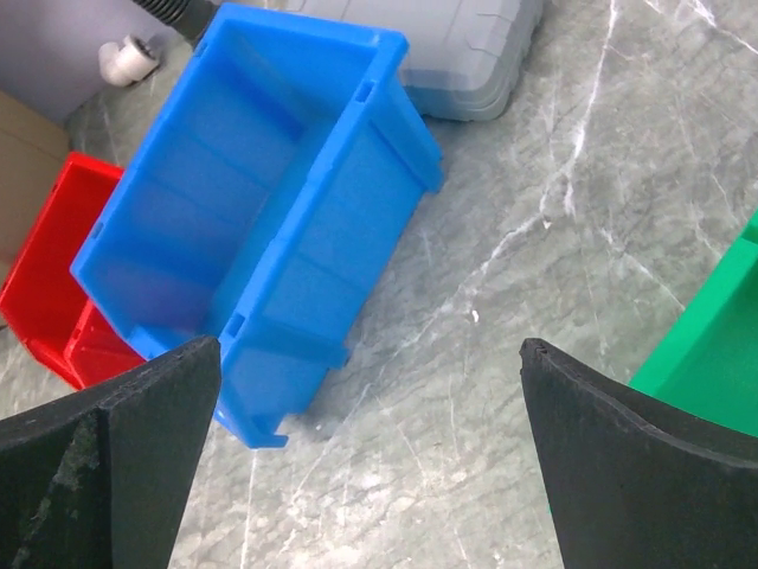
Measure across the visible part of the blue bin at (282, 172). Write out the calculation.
Actual size ≈ 17.4 cm
Opposite edges: (147, 137), (380, 272)
Size in pixels = sqrt((380 - 147)^2 + (272 - 137)^2) = 269 px
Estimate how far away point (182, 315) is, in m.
0.400
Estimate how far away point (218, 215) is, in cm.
38.9
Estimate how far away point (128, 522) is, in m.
0.097
